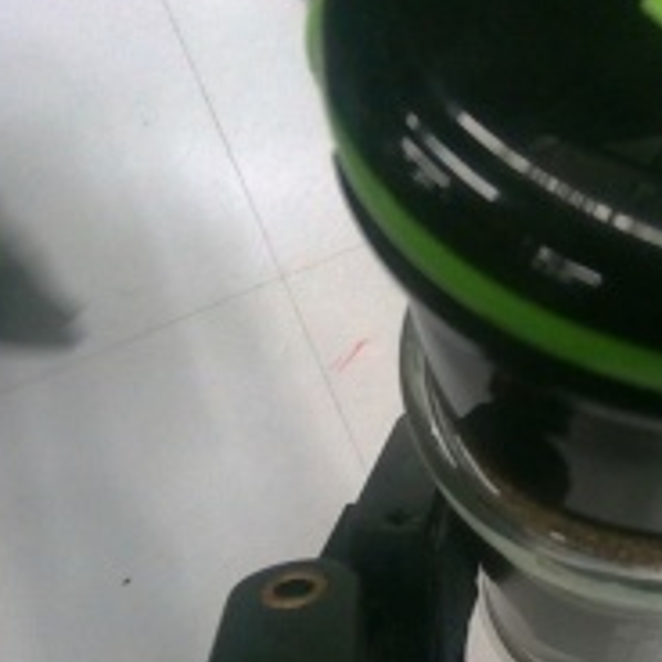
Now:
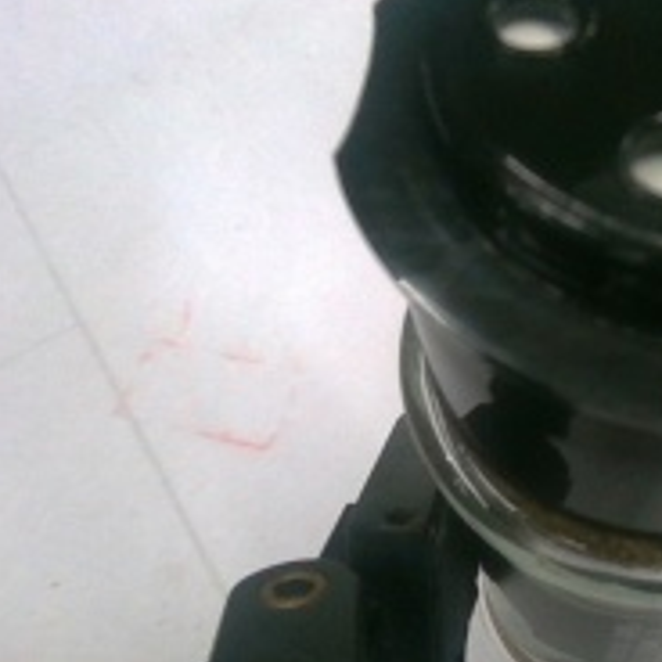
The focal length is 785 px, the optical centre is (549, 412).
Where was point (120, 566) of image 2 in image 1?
hidden
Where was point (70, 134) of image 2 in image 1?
hidden
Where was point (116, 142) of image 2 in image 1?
hidden
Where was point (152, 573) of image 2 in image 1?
hidden
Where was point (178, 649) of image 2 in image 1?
hidden
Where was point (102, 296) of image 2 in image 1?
hidden
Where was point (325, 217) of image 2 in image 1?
out of view
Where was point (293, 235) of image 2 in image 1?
out of view
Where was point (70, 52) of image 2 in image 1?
out of view
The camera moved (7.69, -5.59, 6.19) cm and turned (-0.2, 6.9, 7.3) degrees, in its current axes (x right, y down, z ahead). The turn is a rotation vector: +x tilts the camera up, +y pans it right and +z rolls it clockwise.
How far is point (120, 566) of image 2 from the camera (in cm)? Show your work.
Match in image 1: hidden, so can't triangulate
Depth by eye ≈ 17.6 cm
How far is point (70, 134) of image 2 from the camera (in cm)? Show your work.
Match in image 1: hidden, so can't triangulate
Depth by eye ≈ 23.9 cm
